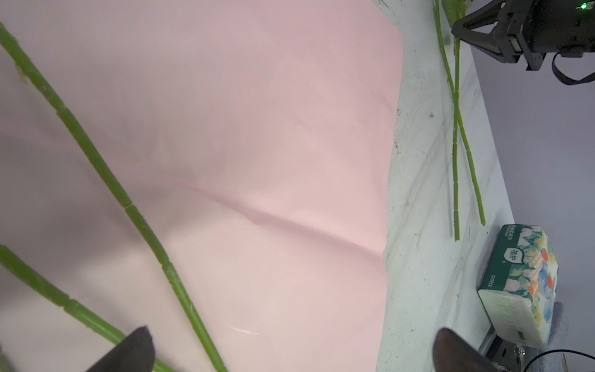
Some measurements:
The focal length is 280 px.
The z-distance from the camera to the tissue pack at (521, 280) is thirty-seven centimetres.
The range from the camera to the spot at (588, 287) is fifty-two centimetres.
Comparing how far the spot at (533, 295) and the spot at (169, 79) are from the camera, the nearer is the spot at (169, 79).
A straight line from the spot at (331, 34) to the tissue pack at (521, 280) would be thirty-eight centimetres long.
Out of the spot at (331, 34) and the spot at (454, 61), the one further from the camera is the spot at (454, 61).
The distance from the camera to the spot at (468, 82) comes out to forty-six centimetres.
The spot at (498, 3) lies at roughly thirty-three centimetres from the camera.
